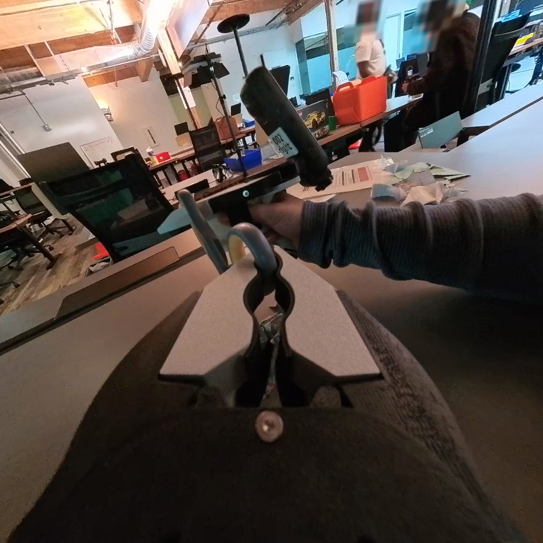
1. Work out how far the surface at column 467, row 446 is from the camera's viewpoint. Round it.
6 inches
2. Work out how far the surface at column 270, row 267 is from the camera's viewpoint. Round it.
4 inches
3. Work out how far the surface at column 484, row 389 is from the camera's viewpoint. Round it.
7 inches
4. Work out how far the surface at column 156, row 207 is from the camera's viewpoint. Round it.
46 inches
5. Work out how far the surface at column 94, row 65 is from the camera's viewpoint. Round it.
187 inches
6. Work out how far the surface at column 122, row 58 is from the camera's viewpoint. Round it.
196 inches
